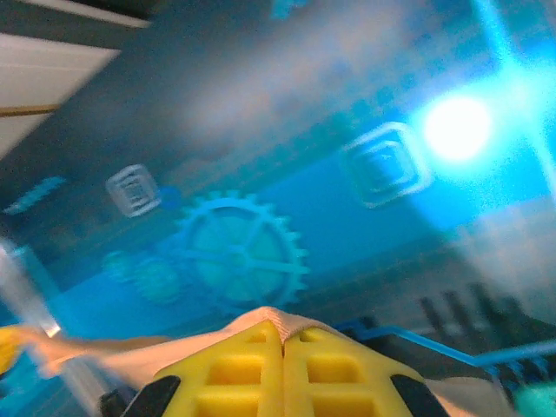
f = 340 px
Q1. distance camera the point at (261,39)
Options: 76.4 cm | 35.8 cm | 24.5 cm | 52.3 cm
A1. 52.3 cm

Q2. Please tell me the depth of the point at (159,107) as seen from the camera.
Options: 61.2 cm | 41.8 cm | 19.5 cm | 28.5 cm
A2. 61.2 cm

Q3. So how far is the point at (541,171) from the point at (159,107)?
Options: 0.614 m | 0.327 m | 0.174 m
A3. 0.614 m

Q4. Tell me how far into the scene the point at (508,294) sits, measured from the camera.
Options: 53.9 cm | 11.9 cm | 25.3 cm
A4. 53.9 cm

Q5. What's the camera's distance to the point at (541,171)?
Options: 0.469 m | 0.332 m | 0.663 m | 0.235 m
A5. 0.469 m

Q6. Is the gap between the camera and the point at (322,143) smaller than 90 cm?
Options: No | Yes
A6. Yes

